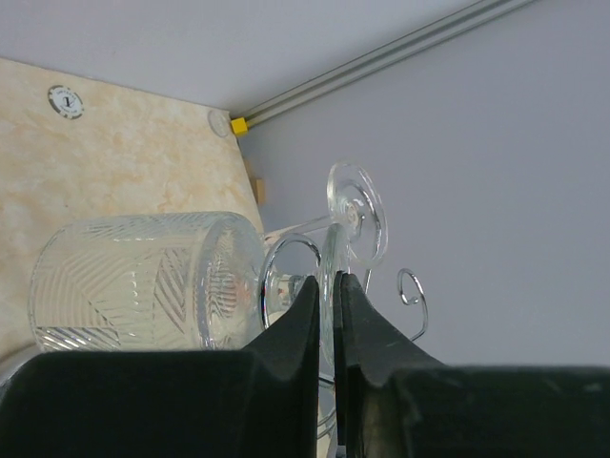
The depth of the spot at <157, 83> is 24.3 in.
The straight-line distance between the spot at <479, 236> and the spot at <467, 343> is 7.7 in.
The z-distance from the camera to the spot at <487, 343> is 27.9 in.
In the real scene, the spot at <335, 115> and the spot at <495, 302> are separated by 17.7 in, point to point.
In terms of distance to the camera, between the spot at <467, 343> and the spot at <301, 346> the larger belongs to the spot at <467, 343>.
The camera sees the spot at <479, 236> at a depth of 27.3 in.
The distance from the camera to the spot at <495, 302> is 27.4 in.
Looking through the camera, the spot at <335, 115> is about 30.8 in away.
